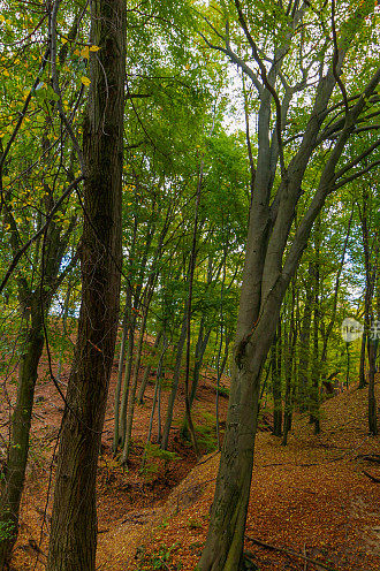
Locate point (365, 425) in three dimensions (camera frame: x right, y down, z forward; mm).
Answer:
(5730, 4590, 11610)

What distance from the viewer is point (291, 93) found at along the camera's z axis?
6.16 metres

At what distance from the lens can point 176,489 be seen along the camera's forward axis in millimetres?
9453

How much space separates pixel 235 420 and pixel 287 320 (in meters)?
8.87

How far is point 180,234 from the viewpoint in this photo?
1379cm

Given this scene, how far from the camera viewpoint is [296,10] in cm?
607

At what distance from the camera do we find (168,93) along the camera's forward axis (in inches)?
233

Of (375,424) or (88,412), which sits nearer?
(88,412)

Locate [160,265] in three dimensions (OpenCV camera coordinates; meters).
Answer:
(-0.83, -0.51, 11.51)

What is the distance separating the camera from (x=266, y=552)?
5.09m

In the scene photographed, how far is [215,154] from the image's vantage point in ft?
38.2

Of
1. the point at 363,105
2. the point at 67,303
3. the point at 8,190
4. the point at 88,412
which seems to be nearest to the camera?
the point at 8,190

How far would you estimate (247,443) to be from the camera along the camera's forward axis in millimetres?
4427

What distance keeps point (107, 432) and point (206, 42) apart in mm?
11307

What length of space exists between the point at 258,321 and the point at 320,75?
400cm

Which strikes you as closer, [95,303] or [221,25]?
[95,303]

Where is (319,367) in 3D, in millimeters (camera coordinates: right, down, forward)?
(3754, 2420, 10571)

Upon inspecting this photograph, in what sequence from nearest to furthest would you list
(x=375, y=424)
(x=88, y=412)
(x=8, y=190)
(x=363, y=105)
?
(x=8, y=190)
(x=88, y=412)
(x=363, y=105)
(x=375, y=424)

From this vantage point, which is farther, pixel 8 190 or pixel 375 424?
pixel 375 424

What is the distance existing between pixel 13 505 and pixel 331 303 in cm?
1094

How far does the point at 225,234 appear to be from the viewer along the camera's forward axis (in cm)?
1283

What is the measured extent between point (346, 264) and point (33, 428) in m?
13.7

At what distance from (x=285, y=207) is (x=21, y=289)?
362 centimetres
